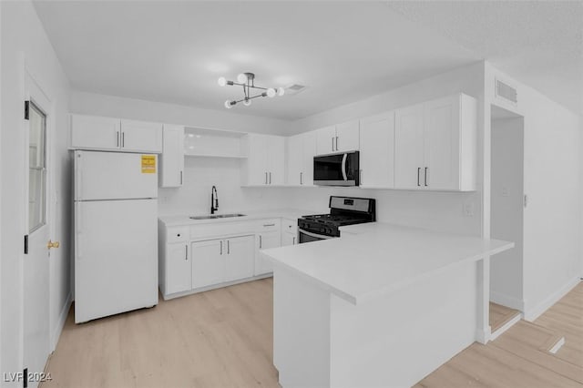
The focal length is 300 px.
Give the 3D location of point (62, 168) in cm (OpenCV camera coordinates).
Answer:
(-222, -24, 290)

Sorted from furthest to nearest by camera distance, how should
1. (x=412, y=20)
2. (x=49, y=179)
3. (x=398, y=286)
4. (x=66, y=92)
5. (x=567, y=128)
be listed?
(x=567, y=128) > (x=66, y=92) > (x=49, y=179) > (x=412, y=20) > (x=398, y=286)

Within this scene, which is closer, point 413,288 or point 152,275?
point 413,288

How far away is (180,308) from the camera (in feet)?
10.8

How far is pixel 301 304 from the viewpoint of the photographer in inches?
70.0

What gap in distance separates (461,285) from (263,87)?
104 inches

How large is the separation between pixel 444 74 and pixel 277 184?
260cm

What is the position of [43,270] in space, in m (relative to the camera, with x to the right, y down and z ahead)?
(-1.74, 0.53, 2.10)

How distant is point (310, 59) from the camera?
2.58 m

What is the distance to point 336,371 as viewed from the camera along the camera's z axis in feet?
5.24

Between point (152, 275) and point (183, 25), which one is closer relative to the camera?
point (183, 25)

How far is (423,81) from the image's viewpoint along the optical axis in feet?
9.99

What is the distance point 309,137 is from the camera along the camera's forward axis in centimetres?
413

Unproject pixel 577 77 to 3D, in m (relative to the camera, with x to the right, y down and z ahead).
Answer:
(2.73, -1.11, 2.85)

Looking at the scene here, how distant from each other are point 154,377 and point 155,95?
117 inches

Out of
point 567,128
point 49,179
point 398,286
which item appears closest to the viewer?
point 398,286

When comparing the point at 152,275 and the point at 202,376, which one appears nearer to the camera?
the point at 202,376

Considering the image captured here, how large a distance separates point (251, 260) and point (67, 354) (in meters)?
2.15

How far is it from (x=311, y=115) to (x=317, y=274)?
11.7 ft

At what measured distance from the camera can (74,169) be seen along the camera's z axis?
2963mm

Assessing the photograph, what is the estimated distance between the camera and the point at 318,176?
3893 millimetres

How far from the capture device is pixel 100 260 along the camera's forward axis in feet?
9.74

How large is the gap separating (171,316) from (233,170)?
2225 millimetres
